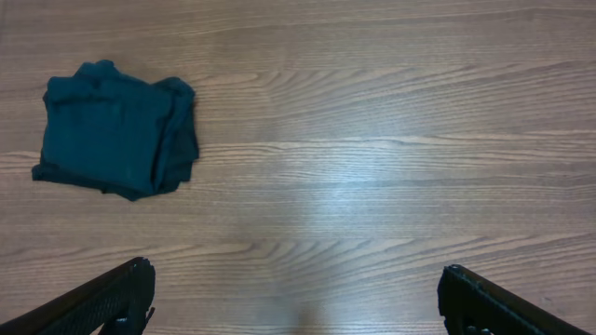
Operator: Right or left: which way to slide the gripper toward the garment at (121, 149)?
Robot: I'm going with left.
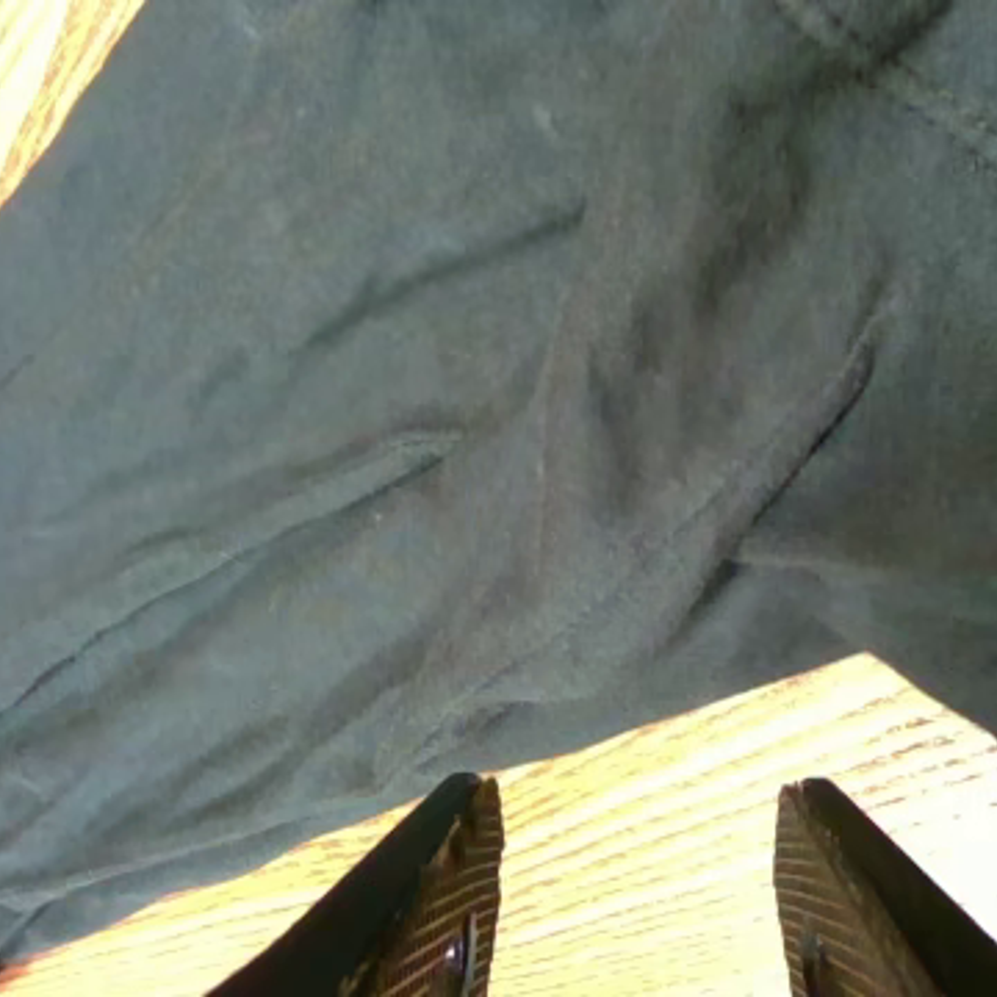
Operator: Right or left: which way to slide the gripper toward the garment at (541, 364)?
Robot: I'm going with left.
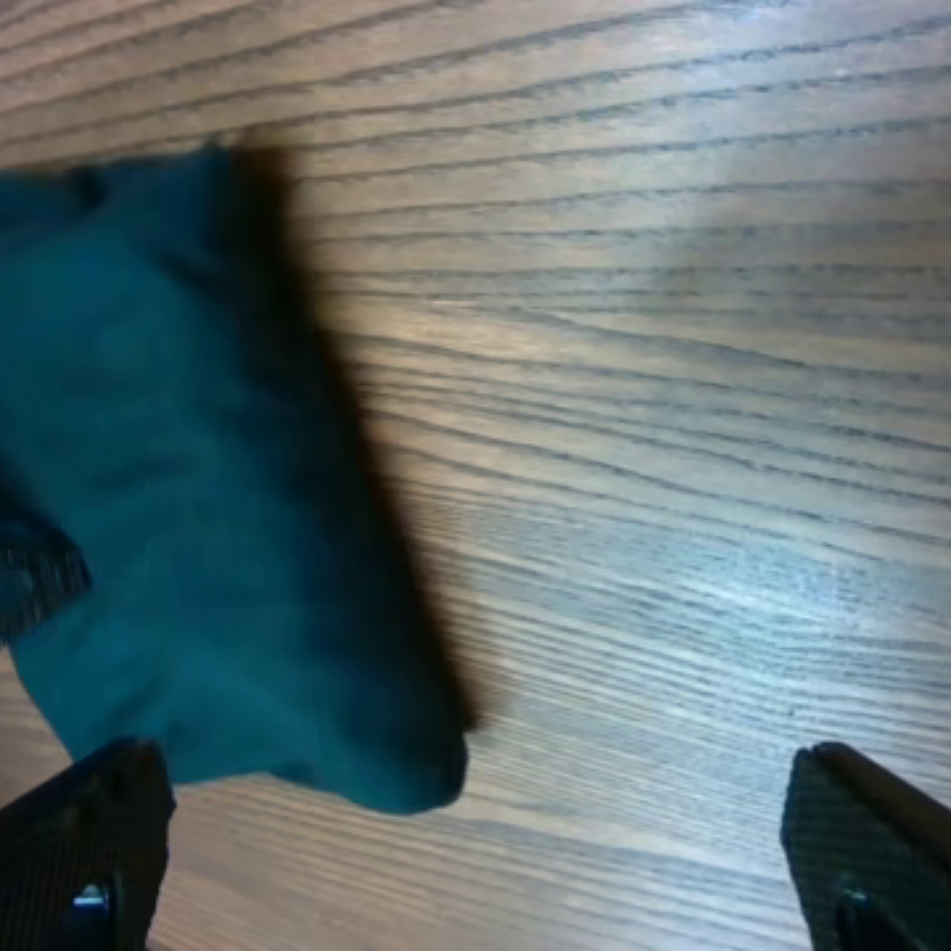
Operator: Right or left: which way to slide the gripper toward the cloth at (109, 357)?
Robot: I'm going with left.
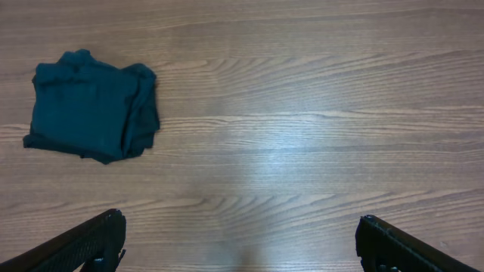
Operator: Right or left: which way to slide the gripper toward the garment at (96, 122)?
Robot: I'm going with left.
